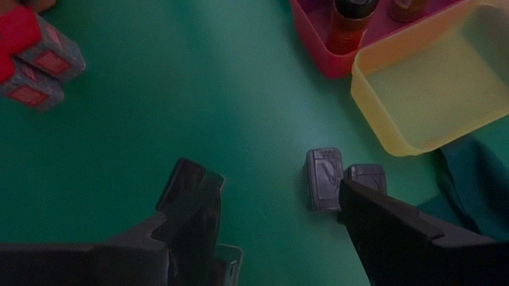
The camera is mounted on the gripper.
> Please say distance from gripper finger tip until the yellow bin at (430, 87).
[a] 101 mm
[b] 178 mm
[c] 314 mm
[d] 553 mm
[c]
